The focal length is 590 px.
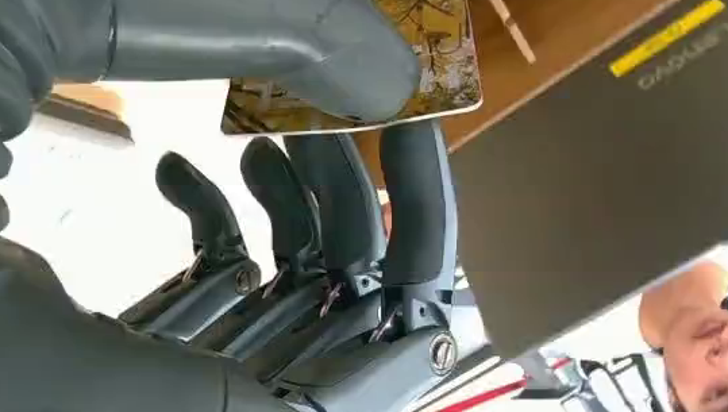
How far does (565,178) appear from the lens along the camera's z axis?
33.8 cm

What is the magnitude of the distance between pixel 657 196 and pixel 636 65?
93mm

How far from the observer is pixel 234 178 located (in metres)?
0.483

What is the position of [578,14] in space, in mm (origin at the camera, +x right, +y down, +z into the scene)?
(96, -85, 256)

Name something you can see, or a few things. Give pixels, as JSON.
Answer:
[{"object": "card", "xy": [419, 29]}]

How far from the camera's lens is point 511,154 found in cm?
36.9

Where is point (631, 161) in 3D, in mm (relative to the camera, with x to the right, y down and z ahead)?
(150, -25, 318)

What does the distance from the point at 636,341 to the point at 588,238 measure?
2.031 feet

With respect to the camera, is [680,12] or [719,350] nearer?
[680,12]

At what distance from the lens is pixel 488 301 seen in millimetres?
330

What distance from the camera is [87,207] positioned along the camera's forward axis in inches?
15.77

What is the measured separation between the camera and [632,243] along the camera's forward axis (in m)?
0.295

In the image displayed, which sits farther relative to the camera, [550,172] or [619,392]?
[619,392]

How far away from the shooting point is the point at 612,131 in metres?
0.334

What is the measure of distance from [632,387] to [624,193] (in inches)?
74.21

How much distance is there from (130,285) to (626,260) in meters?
0.440

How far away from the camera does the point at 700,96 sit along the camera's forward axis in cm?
31.2

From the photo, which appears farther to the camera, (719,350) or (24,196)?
(719,350)
